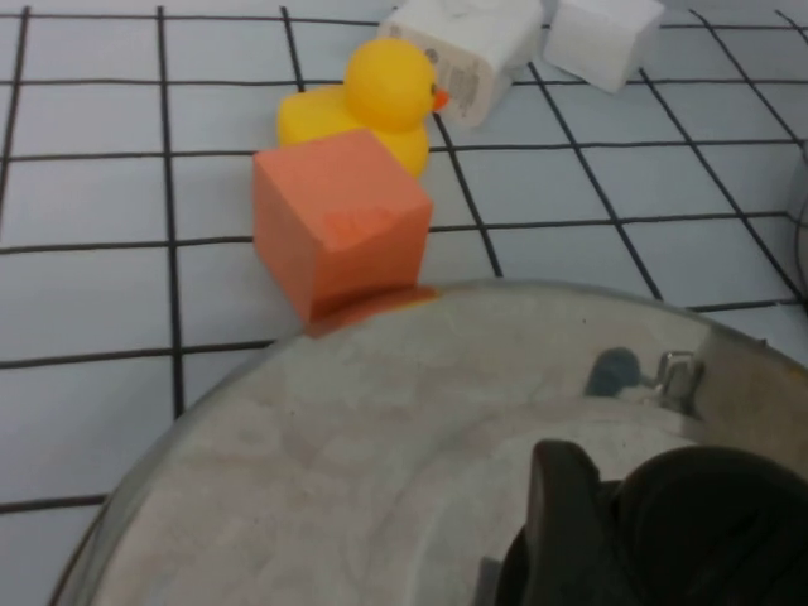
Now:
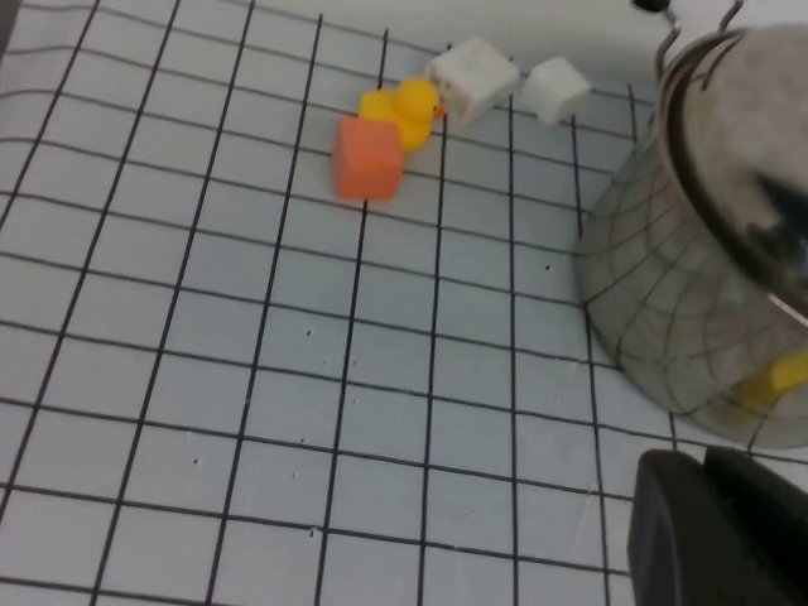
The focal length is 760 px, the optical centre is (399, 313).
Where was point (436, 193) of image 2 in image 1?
[484, 256]
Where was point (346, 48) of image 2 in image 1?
[221, 48]
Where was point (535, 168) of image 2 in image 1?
[633, 164]
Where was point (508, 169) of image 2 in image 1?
[586, 176]
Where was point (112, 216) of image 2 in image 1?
out of view
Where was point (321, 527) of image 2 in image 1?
out of view
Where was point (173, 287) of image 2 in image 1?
out of view
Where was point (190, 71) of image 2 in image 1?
out of view
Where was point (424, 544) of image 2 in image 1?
out of view
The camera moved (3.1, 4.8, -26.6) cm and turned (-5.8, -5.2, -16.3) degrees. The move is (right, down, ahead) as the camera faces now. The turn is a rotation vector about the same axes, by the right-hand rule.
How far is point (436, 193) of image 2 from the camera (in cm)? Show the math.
Match in image 1: (484, 256)
Lens distortion: small
With the camera's turn undone = (484, 256) rotated by (5.8, 5.2, 16.3) degrees = (579, 214)
Shift in x = 579 − 436 = 143 px
Pixels from centre = 579 − 399 = 180 px
Depth = (focal length × move right − pixels from centre × move ahead) ÷ shift = (760 × 3.1 − 180 × (-26.6)) ÷ 143 = (2356 − (-4788)) ÷ 143 = 7144 ÷ 143 = 50.0 cm
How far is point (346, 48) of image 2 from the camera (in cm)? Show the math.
Match in image 1: (221, 48)
Lens distortion: small
With the camera's turn undone = (221, 48) rotated by (5.8, 5.2, 16.3) degrees = (380, -68)
Shift in y = -68 − 48 = -116 px
Pixels from centre = -68 − 313 = -381 px
Depth = (focal length × move down − pixels from centre × move ahead) ÷ shift = (760 × 4.8 − (-381) × (-26.6)) ÷ (-116) = (3648 − 10134.6) ÷ (-116) = -6486.6 ÷ (-116) = 55.9 cm
